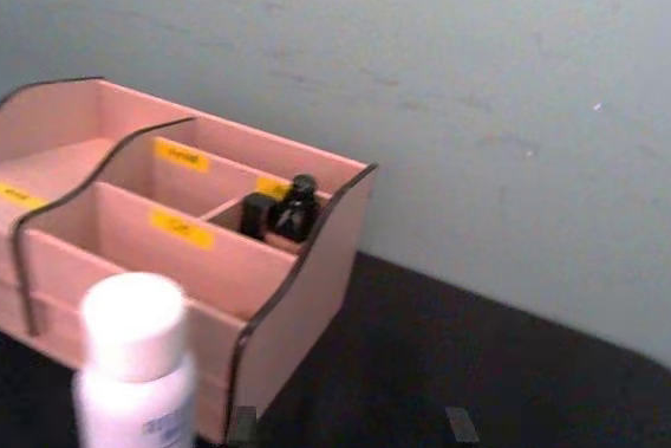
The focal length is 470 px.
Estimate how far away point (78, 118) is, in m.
0.417
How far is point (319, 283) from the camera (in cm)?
33.0
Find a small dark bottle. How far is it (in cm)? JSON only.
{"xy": [293, 216], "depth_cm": 29.6}
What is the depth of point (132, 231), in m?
0.326
